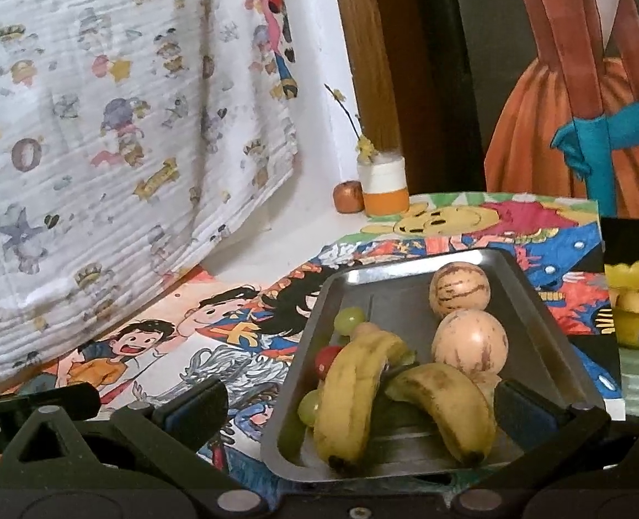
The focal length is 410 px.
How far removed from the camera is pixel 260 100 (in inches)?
23.49

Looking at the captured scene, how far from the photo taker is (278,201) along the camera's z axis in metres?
0.691

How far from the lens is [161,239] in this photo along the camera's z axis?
0.483 m

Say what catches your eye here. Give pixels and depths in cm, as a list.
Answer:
- metal tray (538, 311): 28.6 cm

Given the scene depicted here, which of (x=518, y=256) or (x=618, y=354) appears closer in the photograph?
(x=618, y=354)

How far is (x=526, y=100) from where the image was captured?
0.741 m

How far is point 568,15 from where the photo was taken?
61.0cm

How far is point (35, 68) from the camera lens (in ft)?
1.067

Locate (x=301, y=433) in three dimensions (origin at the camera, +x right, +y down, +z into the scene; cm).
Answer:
(-1.3, 11.0, 24.5)

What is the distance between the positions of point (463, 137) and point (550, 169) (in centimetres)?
20.9

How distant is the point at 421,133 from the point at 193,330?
1.998 feet

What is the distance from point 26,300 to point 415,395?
14.96 inches

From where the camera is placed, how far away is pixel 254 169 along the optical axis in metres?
0.590

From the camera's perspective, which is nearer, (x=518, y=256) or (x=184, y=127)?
(x=518, y=256)

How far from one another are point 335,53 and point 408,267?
505 millimetres

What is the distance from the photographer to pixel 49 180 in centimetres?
36.0

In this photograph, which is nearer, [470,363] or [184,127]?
[470,363]

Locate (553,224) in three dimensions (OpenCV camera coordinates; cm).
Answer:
(31.7, -5.2, 49.8)
